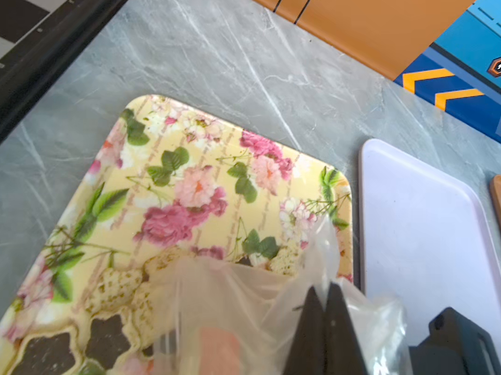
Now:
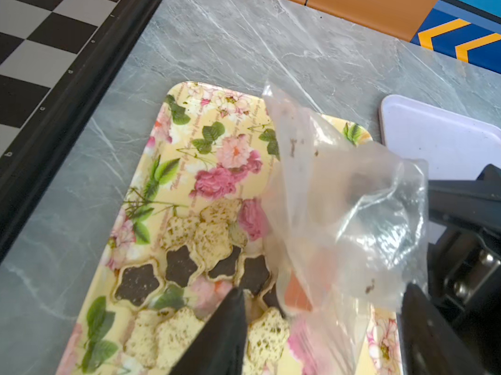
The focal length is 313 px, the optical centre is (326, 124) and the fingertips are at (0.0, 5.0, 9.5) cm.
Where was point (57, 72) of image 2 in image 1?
out of view
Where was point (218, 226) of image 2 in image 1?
[164, 288]
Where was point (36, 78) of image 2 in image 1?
out of view
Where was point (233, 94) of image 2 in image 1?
[205, 117]
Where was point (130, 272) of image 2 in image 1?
[37, 344]
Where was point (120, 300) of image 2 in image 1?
out of view
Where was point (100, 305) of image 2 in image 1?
out of view
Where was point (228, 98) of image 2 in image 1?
[198, 120]
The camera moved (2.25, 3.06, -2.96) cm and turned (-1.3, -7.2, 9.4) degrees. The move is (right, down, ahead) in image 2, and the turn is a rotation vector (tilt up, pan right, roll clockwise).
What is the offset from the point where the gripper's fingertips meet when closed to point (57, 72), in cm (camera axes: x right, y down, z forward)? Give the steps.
Same point in image 1: out of view, so can't triangulate
Estimated depth ≈ 23.6 cm
Right of the camera ≈ -20.2 cm
Down from the camera ≈ -3.7 cm
From the fingertips = (right, down, depth) - fingertips = (-20.2, -3.7, 23.6) - (0.0, 5.0, 9.5) = (-20.2, -8.7, 14.1) cm
Between the fingers? no
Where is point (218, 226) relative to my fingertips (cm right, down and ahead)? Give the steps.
Same point in image 1: (164, 288)
Lens distortion: small
With the camera's turn undone = (164, 288) rotated by (1.3, 7.2, -9.4) degrees = (238, 291)
Shift in y = 291 - 226 = 65 px
Pixels from centre = 291 - 124 = 167 px
Depth = (focal length · move down - pixels from centre · move ahead) / shift = (313 · 3.06 - 167 · (-2.96)) / 65 = (957.78 - (-494.32)) / 65 = 1452.1 / 65 = 22.3 cm
Right of the camera ≈ -7.7 cm
Down from the camera ≈ 6.8 cm
From the fingertips = (right, down, depth) - fingertips = (-7.7, 6.8, 22.3) - (0.0, 5.0, 9.5) = (-7.7, 1.8, 12.8) cm
Between the fingers? no
